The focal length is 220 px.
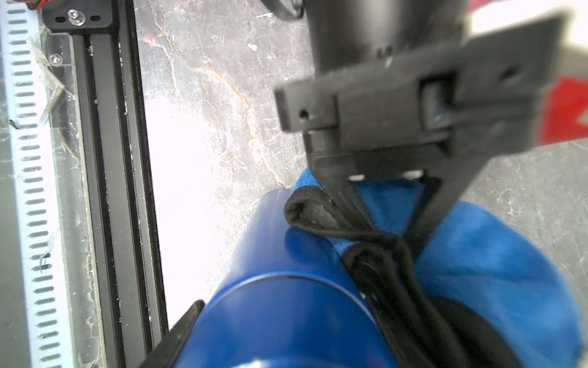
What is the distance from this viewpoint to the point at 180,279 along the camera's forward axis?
0.823ft

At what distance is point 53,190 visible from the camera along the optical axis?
0.229 m

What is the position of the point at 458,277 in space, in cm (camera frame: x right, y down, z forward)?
(7.4, 3.9, 10.3)

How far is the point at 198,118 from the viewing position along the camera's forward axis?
26.4cm

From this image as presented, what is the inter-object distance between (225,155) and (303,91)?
8.77 inches

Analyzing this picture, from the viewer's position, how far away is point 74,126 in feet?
0.770

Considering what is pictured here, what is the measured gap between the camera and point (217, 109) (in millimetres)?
268

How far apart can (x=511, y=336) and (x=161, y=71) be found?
0.347 m

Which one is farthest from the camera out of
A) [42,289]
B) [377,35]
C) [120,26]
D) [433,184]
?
[120,26]

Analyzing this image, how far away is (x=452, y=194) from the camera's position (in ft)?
0.293

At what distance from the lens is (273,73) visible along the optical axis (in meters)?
0.283

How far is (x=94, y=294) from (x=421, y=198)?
323 mm

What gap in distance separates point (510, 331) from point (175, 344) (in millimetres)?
119

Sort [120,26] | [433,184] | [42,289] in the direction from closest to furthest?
[433,184] → [42,289] → [120,26]

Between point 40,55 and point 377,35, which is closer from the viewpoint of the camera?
point 377,35

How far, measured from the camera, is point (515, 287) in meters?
0.098

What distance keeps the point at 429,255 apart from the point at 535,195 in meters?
0.370

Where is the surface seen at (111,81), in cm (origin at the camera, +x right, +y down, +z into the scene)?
(-21.4, -11.1, 24.7)

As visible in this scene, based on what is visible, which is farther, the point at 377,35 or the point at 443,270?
the point at 443,270

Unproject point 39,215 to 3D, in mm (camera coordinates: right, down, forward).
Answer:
(-278, 32, 226)

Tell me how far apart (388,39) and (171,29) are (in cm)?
29.7

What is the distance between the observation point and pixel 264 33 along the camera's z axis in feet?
0.930
